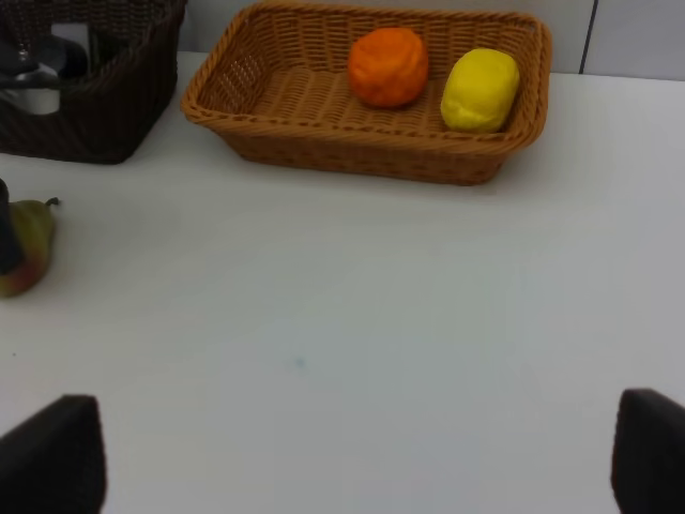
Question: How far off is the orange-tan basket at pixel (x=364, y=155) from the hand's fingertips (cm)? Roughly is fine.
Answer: About 43 centimeters from the orange-tan basket.

